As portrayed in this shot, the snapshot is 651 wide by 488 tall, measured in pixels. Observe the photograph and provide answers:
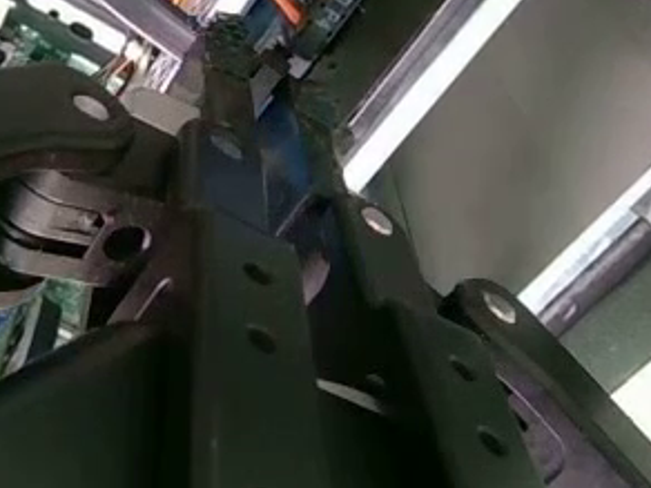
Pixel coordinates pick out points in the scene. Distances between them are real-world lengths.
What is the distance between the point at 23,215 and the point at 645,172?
11.5cm

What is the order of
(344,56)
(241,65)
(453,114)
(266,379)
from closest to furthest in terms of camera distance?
(266,379)
(241,65)
(344,56)
(453,114)

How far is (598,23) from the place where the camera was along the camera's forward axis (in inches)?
9.50

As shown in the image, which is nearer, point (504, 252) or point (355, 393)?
point (355, 393)

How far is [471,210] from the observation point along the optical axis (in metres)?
0.259

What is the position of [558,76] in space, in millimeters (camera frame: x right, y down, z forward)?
(62, -46, 248)

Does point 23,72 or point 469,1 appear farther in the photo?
point 469,1

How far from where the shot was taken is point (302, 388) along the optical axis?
81 millimetres

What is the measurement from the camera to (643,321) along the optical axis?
177 mm

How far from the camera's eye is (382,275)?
0.117 m

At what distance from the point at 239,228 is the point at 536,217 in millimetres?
142

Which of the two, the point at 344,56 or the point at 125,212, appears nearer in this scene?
the point at 125,212

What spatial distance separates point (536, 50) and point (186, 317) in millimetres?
208

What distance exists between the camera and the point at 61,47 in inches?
12.08

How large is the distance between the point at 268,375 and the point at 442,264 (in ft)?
0.599

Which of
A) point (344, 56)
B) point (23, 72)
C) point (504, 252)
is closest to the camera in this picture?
point (23, 72)

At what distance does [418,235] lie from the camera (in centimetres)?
28.3

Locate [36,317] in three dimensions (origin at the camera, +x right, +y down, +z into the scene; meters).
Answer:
(-0.108, 0.028, 0.324)

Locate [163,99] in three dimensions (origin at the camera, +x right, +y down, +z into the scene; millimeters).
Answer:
(-24, -21, 127)

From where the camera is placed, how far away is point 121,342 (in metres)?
0.084

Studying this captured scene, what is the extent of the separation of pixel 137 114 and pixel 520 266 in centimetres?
12.8

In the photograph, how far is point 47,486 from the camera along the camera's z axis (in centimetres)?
6.6
